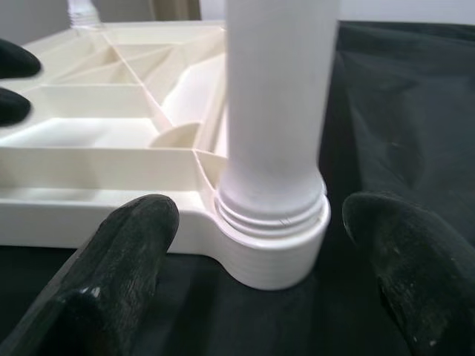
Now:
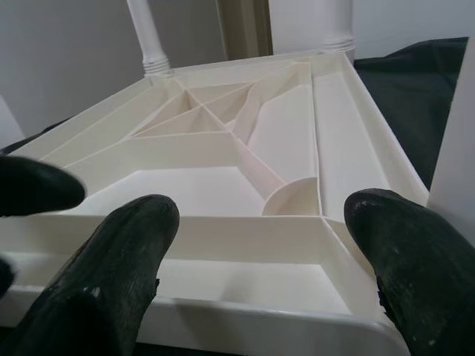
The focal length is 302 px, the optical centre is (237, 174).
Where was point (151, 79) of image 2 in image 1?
[78, 31]
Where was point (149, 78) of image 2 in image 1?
[76, 30]
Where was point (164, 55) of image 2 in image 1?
[92, 8]
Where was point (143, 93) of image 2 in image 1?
[68, 43]
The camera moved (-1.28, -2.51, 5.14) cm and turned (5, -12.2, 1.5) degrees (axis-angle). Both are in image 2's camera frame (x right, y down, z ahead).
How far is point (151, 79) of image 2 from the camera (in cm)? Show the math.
Same point in image 1: (78, 31)
Lens distortion: small
With the camera's turn undone = (78, 31) rotated by (-5, 12.2, -1.5) degrees = (154, 75)
Shift in y = 75 - 79 = -4 px, too small to triangulate
Depth by eye ~ 47.5 cm
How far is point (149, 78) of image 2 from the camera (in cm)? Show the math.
Same point in image 1: (76, 30)
Lens distortion: small
With the camera's turn undone = (76, 30) rotated by (-5, 12.2, -1.5) degrees = (152, 74)
Shift in y = 74 - 78 = -4 px, too small to triangulate
Depth by eye ~ 47.3 cm
